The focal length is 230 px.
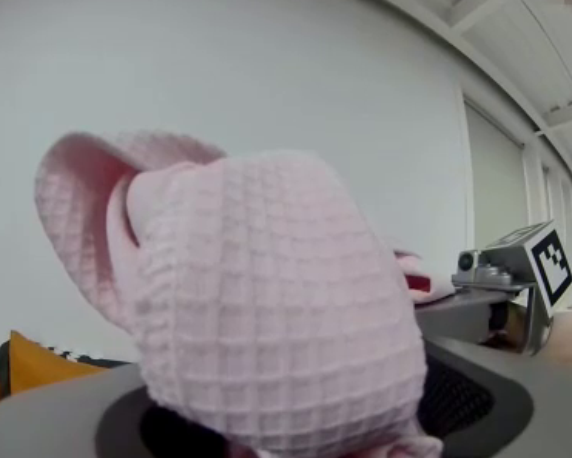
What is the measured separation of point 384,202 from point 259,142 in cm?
59.7

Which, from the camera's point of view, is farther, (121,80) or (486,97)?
(486,97)

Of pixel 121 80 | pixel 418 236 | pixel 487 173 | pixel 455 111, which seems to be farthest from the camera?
pixel 487 173

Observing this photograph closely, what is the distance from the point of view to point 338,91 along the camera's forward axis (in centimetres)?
97.6

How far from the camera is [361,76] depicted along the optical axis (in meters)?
1.02

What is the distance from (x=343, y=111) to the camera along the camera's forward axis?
97.2cm

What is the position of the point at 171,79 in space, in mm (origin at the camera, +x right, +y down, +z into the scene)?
(-458, -588, 794)

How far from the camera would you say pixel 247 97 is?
0.86 metres

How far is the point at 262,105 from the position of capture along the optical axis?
2.869ft

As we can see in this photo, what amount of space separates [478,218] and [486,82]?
1.23 metres

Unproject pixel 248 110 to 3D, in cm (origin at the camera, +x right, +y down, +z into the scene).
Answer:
(-15.0, -46.5, 85.9)

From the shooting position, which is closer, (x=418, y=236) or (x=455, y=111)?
(x=418, y=236)

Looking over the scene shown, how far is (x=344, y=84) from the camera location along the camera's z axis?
99.0cm

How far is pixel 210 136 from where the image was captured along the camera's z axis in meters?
0.81

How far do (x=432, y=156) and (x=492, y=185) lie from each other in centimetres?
95.3

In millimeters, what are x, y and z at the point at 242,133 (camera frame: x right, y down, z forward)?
(-166, -361, 846)

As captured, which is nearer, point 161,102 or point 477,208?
point 161,102

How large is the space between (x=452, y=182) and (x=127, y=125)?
63.00 inches

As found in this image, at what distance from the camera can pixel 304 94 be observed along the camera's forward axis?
92.7 centimetres

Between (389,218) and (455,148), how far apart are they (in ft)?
2.48

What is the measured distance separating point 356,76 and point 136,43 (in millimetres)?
1023

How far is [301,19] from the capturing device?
96.4 centimetres

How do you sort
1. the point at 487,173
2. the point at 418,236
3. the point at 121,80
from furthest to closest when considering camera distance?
the point at 487,173 > the point at 418,236 > the point at 121,80
